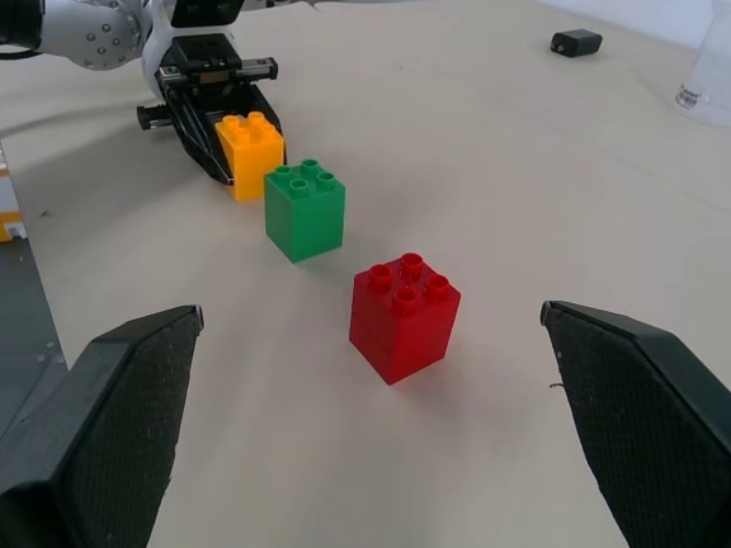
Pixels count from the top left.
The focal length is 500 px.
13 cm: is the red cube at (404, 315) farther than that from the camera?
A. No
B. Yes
B

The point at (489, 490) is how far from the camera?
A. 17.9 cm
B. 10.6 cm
A

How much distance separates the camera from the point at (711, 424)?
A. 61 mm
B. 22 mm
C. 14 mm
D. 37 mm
A

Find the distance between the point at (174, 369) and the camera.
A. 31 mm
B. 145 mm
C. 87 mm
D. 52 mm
C

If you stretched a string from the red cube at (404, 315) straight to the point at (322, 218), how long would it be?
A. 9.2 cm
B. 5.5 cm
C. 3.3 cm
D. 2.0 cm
A

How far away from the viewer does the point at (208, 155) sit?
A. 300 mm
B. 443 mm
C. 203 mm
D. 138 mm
A

